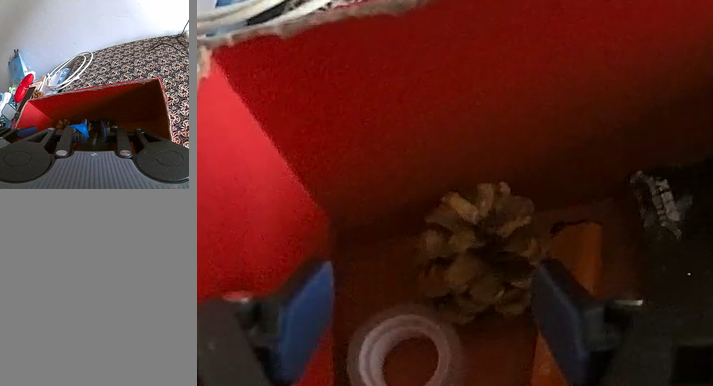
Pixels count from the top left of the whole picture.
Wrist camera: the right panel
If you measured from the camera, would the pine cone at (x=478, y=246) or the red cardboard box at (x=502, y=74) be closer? the red cardboard box
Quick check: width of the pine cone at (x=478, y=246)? about 49 mm
